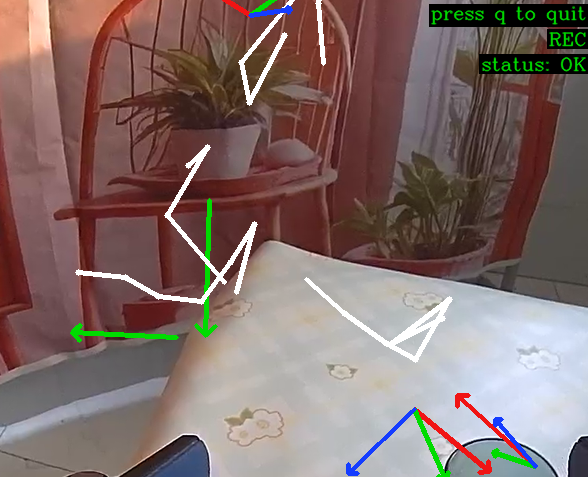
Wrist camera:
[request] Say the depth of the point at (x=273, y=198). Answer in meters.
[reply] 0.951
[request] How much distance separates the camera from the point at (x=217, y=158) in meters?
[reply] 0.880
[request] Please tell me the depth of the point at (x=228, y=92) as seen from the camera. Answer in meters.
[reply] 0.839
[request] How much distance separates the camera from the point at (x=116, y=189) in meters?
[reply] 0.840
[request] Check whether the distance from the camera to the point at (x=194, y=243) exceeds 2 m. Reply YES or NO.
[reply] NO
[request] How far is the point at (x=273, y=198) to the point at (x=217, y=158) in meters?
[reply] 0.122
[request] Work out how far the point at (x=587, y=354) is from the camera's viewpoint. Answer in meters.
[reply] 0.521
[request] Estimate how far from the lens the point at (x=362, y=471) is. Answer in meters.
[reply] 0.393
